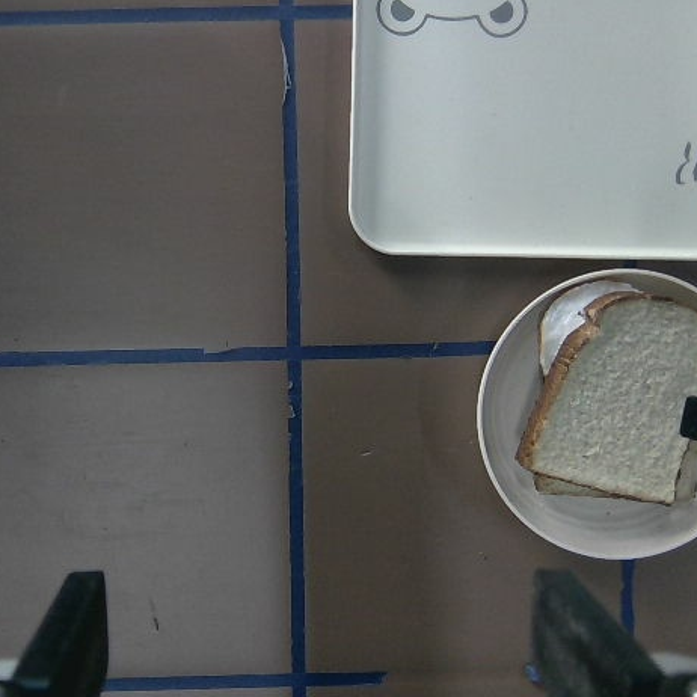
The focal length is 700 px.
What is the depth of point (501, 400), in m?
0.49
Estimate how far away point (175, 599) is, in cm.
50.6
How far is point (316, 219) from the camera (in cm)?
49.5
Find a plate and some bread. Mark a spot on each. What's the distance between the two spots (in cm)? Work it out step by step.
Plate: pixel (592, 527), depth ≈ 50.0 cm
Bread: pixel (605, 418), depth ≈ 46.6 cm
Gap in the image plane ≈ 8.2 cm
Depth gap = 50.0 - 46.6 = 3.4 cm
Straight-line distance = sqrt(gap in the image plane^2 + depth gap^2) = sqrt(8.2^2 + 3.4^2) = 8.9 cm
